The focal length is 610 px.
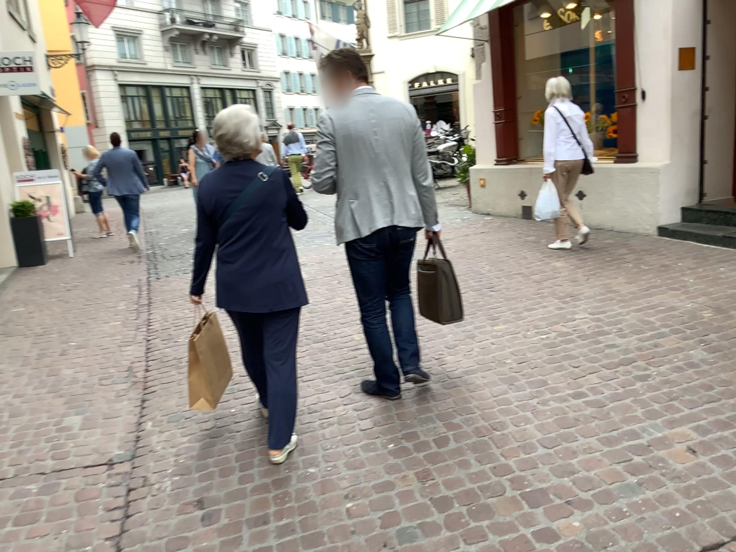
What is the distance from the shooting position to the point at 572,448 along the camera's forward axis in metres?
2.58

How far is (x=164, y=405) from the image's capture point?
142 inches

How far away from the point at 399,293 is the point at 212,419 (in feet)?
4.09

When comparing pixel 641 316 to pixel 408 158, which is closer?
pixel 408 158

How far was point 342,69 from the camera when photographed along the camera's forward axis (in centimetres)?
288

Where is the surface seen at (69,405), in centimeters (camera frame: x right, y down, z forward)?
(-179, 79, 373)

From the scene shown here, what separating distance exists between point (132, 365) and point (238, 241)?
213 centimetres

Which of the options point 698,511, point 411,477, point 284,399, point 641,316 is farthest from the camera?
point 641,316

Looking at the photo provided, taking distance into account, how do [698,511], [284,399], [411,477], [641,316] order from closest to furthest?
[698,511]
[411,477]
[284,399]
[641,316]

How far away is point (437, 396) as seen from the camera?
10.6 feet

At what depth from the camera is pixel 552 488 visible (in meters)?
2.33

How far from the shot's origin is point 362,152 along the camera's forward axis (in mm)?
2852

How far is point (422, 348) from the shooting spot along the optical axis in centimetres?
391

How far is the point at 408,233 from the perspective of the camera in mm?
3047

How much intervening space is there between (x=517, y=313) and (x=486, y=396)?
1.28m

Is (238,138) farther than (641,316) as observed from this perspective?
No

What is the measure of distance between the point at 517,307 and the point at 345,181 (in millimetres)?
2042

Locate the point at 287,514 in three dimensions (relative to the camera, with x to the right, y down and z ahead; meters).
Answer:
(-0.29, 0.95, 2.42)

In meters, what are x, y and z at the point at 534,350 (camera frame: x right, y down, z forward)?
(1.03, 0.44, 3.62)

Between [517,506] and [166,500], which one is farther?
[166,500]

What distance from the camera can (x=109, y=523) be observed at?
99.5 inches

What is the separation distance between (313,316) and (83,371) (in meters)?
1.71

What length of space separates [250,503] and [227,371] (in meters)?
0.77
